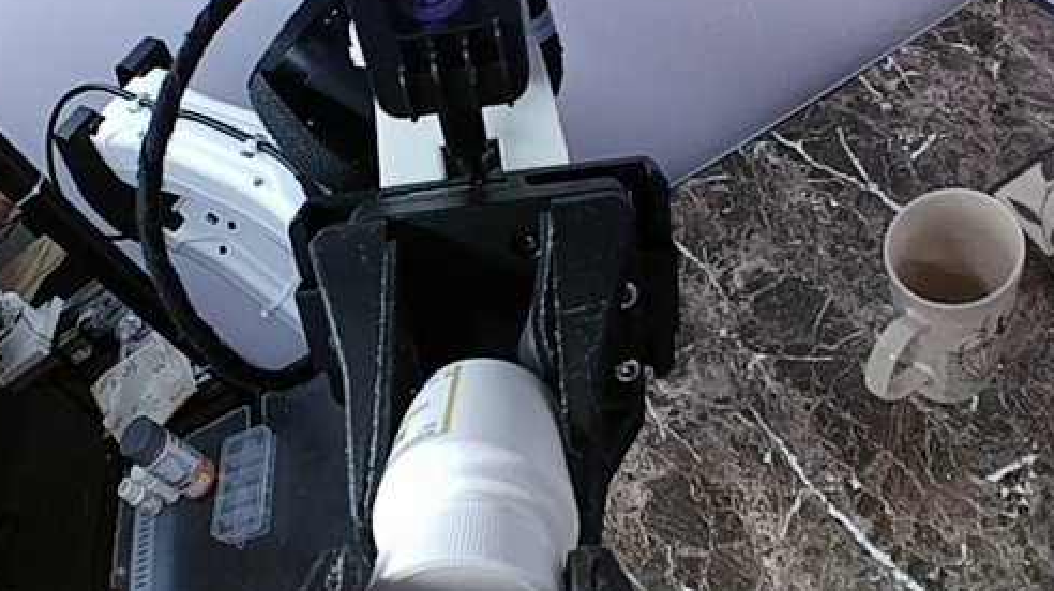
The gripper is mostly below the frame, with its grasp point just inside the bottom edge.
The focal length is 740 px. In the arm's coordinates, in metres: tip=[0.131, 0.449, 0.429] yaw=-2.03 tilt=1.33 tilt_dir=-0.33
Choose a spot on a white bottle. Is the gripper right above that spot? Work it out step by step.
White bottle: at (474, 512)
Where the gripper would land: (464, 581)
Offset right in the image: about 0.006 m
Offset up in the image: about 0.006 m
Image right, in the arm's axes = (cos(yaw), sin(yaw)) = (cos(-2.03), sin(-2.03)) = (-0.443, -0.896)
Image up, in the arm's axes = (-sin(yaw), cos(yaw)) = (0.896, -0.443)
Move = offset right * image right + offset up * image up = 0.006 * (-0.443, -0.896) + 0.006 * (0.896, -0.443) = (0.003, -0.008) m
Goal = tip + move = (0.131, 0.449) + (0.003, -0.008) = (0.134, 0.441) m
Distance to move = sqrt(0.003^2 + (-0.008)^2) = 0.009 m
Lined up (within 0.02 m)? 0.009 < 0.02, so yes
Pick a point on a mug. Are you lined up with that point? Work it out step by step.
Mug: at (956, 240)
Where the gripper would land: (464, 581)
Offset right in the image: about 0.197 m
Offset up in the image: about 0.254 m
Image right, in the arm's axes = (cos(yaw), sin(yaw)) = (cos(-2.03), sin(-2.03)) = (-0.443, -0.896)
Image up, in the arm's axes = (-sin(yaw), cos(yaw)) = (0.896, -0.443)
Move = offset right * image right + offset up * image up = 0.197 * (-0.443, -0.896) + 0.254 * (0.896, -0.443) = (0.140, -0.289) m
Goal = tip + move = (0.131, 0.449) + (0.140, -0.289) = (0.271, 0.160) m
Distance to move = sqrt(0.140^2 + (-0.289)^2) = 0.321 m
Lined up (within 0.02 m)? 0.321 >= 0.02, so no
